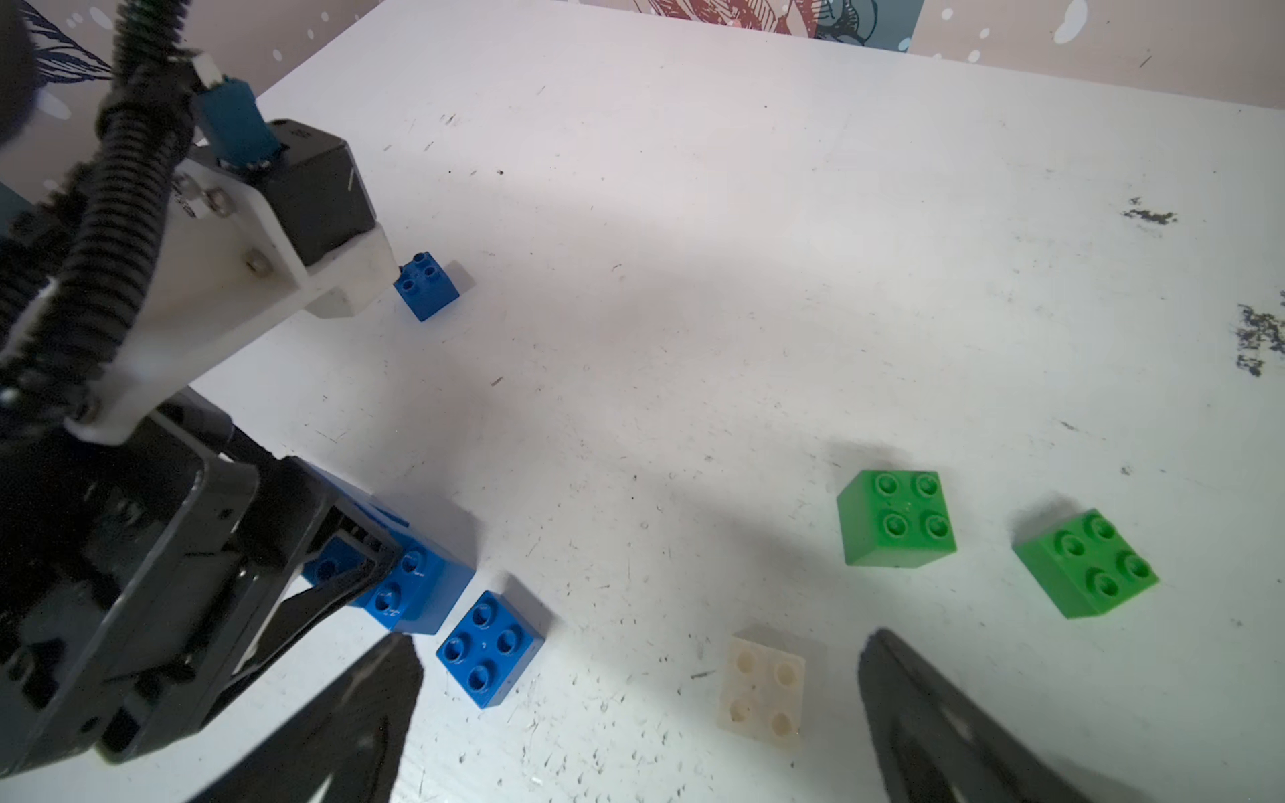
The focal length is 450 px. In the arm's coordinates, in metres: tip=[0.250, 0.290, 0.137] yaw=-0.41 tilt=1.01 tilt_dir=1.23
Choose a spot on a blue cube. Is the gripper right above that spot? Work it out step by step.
Blue cube: at (490, 647)
Going straight down, the gripper lands at: (673, 671)
Error right in the picture ≈ -0.078 m
Error up in the picture ≈ 0.007 m
Picture right, in the arm's axes = (cos(yaw), sin(yaw)) = (cos(-0.41), sin(-0.41)) = (0.917, -0.399)
Picture up, in the arm's axes = (-sin(yaw), cos(yaw)) = (0.399, 0.917)
Move = error right × picture right + error up × picture up = -0.078 × (0.917, -0.399) + 0.007 × (0.399, 0.917) = (-0.069, 0.038) m
New position = tip + move = (0.250, 0.290) + (-0.069, 0.038) = (0.181, 0.328) m
Length of the move = √((-0.069)² + 0.038²) = 0.079 m
Lined up (within 0.02 m)? 0.079 ≥ 0.02, so no
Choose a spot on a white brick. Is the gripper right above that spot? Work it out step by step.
White brick: at (764, 684)
Going straight down, the gripper lands at: (673, 671)
Error right in the picture ≈ 0.037 m
Error up in the picture ≈ -0.005 m
Picture right, in the arm's axes = (cos(yaw), sin(yaw)) = (cos(-0.41), sin(-0.41)) = (0.917, -0.399)
Picture up, in the arm's axes = (-sin(yaw), cos(yaw)) = (0.399, 0.917)
Move = error right × picture right + error up × picture up = 0.037 × (0.917, -0.399) + (-0.005) × (0.399, 0.917) = (0.032, -0.019) m
New position = tip + move = (0.250, 0.290) + (0.032, -0.019) = (0.282, 0.271) m
Length of the move = √(0.032² + (-0.019)²) = 0.037 m
Lined up (within 0.02 m)? 0.037 ≥ 0.02, so no
